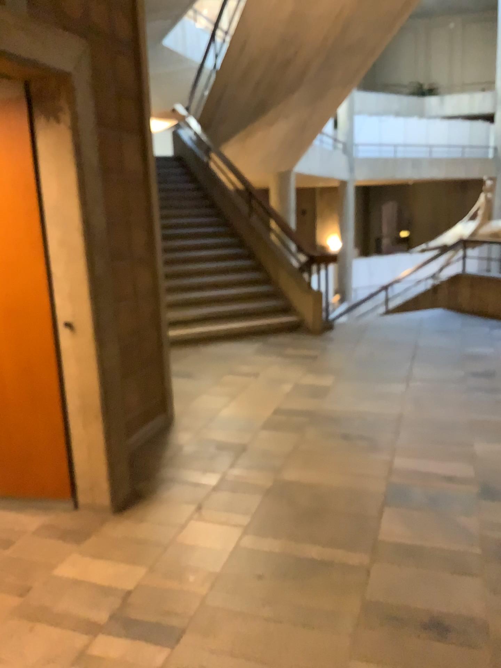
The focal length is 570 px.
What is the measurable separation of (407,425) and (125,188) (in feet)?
7.81

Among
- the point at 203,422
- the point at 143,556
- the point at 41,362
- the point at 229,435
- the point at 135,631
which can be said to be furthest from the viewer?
the point at 203,422

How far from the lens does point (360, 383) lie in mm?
4684

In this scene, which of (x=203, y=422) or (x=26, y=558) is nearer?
(x=26, y=558)

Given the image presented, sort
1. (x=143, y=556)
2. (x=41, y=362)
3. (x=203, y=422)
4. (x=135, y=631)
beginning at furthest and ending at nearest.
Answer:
(x=203, y=422) > (x=41, y=362) > (x=143, y=556) > (x=135, y=631)

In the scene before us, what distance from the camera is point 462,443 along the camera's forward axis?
3477mm

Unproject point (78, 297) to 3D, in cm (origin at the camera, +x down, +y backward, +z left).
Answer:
(-14, -269, 81)

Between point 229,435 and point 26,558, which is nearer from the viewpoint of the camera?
point 26,558

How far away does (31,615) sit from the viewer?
2172 mm

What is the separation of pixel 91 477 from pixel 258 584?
3.49 feet

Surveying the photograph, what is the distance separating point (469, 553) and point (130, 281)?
2.43 metres

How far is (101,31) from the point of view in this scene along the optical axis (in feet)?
10.1

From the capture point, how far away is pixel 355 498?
9.55ft

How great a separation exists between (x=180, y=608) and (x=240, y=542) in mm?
468

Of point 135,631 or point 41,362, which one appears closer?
point 135,631

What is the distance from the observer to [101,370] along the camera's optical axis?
271 centimetres

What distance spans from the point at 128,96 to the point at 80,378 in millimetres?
1788

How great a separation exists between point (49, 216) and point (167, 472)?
1.58 meters

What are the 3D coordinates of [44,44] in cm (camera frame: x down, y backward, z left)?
(-114, -228, 83)

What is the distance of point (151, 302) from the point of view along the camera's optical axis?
12.5ft

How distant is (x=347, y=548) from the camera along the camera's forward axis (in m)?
2.50

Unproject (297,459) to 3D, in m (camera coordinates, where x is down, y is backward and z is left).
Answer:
(0.79, -3.38, -0.29)

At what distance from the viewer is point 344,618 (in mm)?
2082
